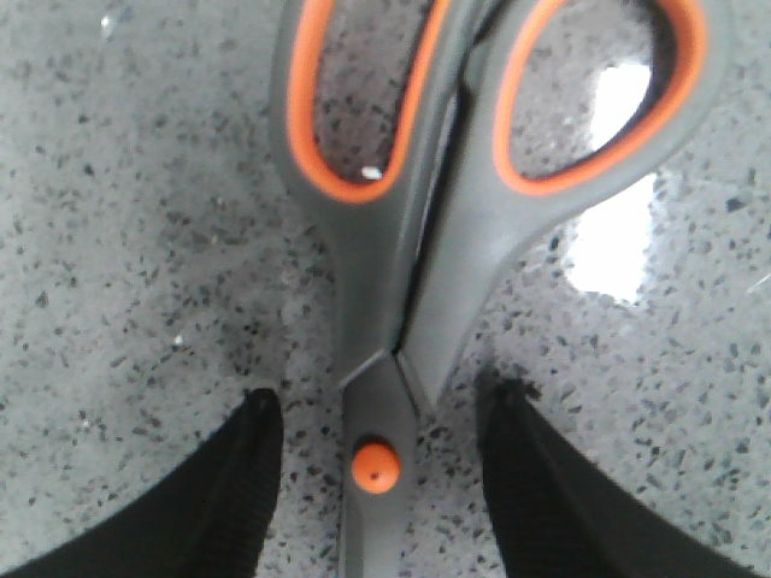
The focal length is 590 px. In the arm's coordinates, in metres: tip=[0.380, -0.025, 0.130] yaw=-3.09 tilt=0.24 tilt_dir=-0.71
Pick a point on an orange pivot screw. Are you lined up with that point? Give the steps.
Orange pivot screw: pixel (376, 465)
Going straight down, the gripper lands at: (390, 417)
Error right in the image ≈ -0.002 m
Error up in the image ≈ -0.010 m
Image right, in the arm's axes = (cos(yaw), sin(yaw)) = (cos(-3.09), sin(-3.09)) = (-0.999, -0.052)
Image up, in the arm's axes = (-sin(yaw), cos(yaw)) = (0.052, -0.999)
Move = error right × image right + error up × image up = -0.002 × (-0.999, -0.052) + (-0.010) × (0.052, -0.999) = (0.001, 0.010) m
New position = tip + move = (0.380, -0.025) + (0.001, 0.010) = (0.381, -0.015) m
Distance to move = √(0.001² + 0.010²) = 0.010 m
Lined up (within 0.02 m)? 0.010 < 0.02, so yes
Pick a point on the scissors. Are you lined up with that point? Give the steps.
Scissors: pixel (410, 241)
Going straight down, the gripper lands at: (390, 417)
Error right in the image ≈ 0.003 m
Error up in the image ≈ 0.037 m
Image right, in the arm's axes = (cos(yaw), sin(yaw)) = (cos(-3.09), sin(-3.09)) = (-0.999, -0.052)
Image up, in the arm's axes = (-sin(yaw), cos(yaw)) = (0.052, -0.999)
Move = error right × image right + error up × image up = 0.003 × (-0.999, -0.052) + 0.037 × (0.052, -0.999) = (-0.001, -0.037) m
New position = tip + move = (0.380, -0.025) + (-0.001, -0.037) = (0.379, -0.062) m
Distance to move = √((-0.001)² + (-0.037)²) = 0.037 m
Lined up (within 0.02 m)? 0.037 ≥ 0.02, so no
